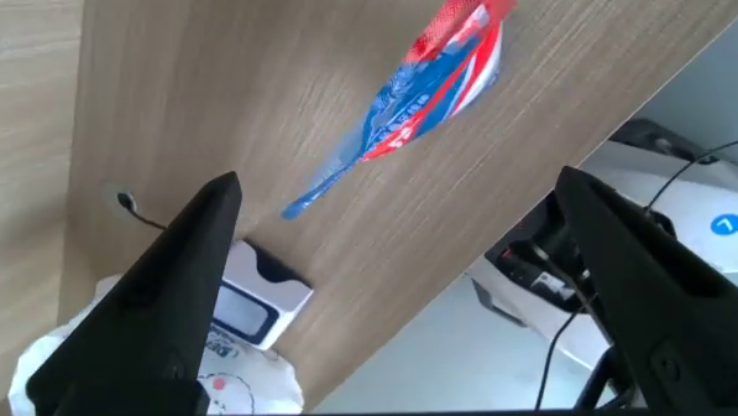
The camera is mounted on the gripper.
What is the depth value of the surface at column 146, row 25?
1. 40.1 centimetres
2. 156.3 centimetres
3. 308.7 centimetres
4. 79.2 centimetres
1.
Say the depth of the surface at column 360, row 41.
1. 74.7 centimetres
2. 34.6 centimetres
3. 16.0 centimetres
2.
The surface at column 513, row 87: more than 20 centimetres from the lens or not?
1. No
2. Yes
2.
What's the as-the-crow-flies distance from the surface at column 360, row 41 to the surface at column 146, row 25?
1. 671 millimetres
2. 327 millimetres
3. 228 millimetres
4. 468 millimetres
3.
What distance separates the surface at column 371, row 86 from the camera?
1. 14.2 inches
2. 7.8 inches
1.
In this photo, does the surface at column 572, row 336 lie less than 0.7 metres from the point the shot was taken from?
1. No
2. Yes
1.
